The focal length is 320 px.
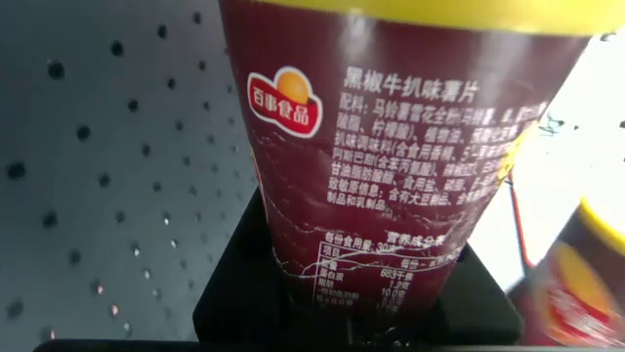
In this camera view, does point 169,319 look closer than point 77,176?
No

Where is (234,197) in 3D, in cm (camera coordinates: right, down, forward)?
(-6.8, 1.6, 27.5)

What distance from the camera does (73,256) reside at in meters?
0.125

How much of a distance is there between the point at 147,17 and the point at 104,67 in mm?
30

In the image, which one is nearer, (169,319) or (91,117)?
(91,117)

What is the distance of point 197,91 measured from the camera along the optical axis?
0.180 metres

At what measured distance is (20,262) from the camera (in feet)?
0.343

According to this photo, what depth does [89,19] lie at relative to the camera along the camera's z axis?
0.105 metres

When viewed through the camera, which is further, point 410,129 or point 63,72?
point 63,72

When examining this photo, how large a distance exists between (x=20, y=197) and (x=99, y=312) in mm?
76

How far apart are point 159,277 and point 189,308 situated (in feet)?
0.216

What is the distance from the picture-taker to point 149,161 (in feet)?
0.505

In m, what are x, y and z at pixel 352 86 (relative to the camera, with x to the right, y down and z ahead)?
(0.005, -0.011, 0.038)

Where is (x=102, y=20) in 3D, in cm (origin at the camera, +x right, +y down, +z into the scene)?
(-7.3, -5.4, 10.9)

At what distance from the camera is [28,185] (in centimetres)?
10.0

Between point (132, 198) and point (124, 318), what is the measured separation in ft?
0.224

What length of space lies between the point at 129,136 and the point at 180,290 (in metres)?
0.129

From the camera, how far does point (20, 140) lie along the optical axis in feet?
0.310

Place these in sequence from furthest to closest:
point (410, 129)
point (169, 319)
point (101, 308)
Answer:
1. point (169, 319)
2. point (101, 308)
3. point (410, 129)

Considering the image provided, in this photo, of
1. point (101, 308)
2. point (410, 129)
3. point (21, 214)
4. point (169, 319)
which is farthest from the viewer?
point (169, 319)

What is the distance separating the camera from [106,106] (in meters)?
0.121

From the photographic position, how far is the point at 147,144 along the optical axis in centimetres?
15.0

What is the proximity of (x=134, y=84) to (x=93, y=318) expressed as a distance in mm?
107
